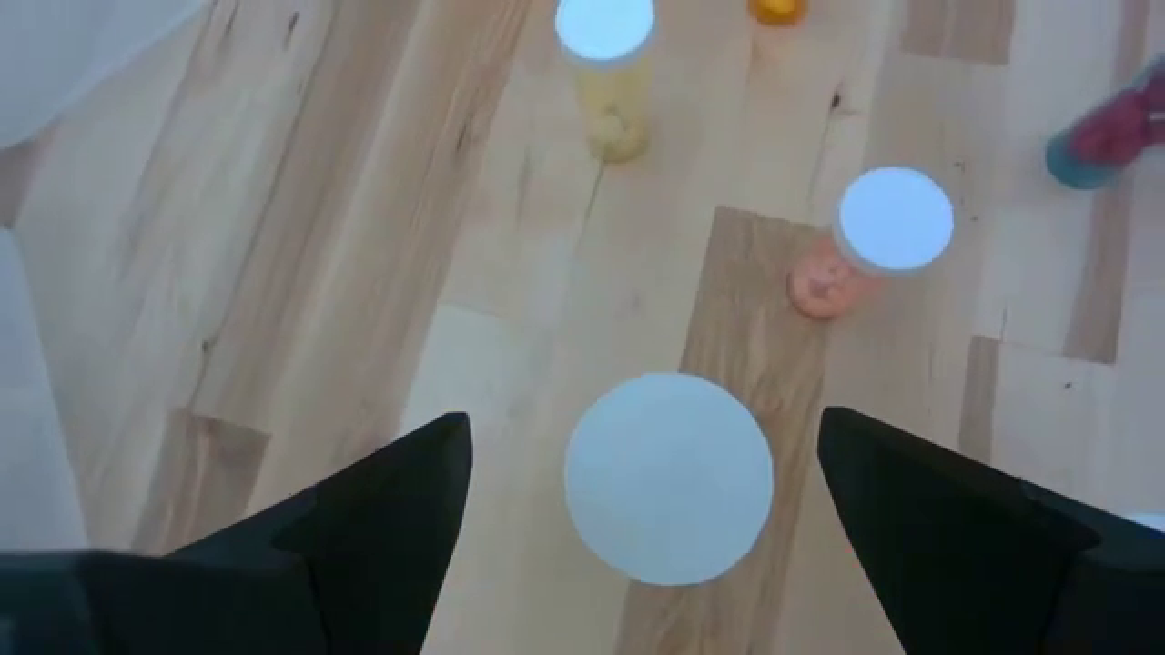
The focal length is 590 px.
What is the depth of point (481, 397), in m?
0.202
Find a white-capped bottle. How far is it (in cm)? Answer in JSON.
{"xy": [616, 128], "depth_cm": 19.4}
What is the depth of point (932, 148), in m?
0.207
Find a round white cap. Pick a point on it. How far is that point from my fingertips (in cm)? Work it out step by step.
Where the fingertips would meet: pixel (642, 436), depth ≈ 11.0 cm
Round white cap: pixel (668, 461), depth ≈ 12.8 cm
Forward = object depth − fingertip depth = 12.8 − 11.0 = 1.8 cm
Right of the fingertips ≈ 0.7 cm
Down from the fingertips ≈ 0.9 cm
Distance = √(forward² + right² + down²) = √(1.8² + 0.7² + 0.9²) = 2.1 cm
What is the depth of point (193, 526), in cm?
20.0
